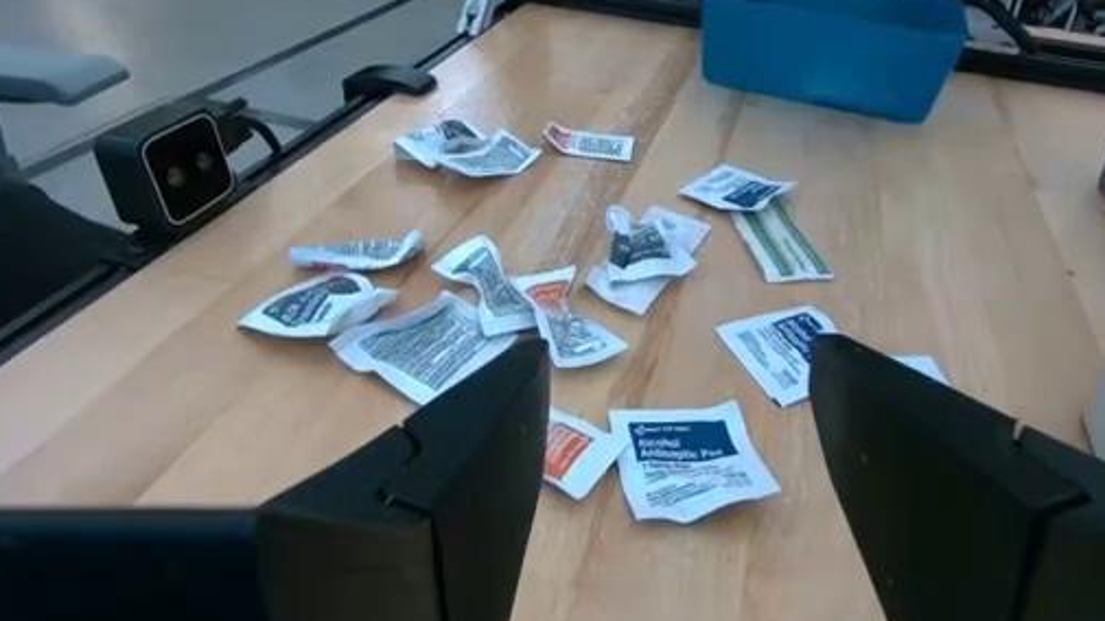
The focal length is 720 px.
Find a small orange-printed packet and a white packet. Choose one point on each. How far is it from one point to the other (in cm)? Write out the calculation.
Small orange-printed packet: at (585, 449), depth ≈ 24.6 cm
White packet: at (696, 471), depth ≈ 24.2 cm
Gap across the image ≈ 3.9 cm
Depth gap = 24.6 − 24.2 = 0.4 cm
Total distance = √(gap across the image² + depth gap²) = √(3.9² + 0.4²) = 3.9 cm
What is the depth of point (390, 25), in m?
2.834
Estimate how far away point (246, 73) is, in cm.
230.9
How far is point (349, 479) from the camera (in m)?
0.063
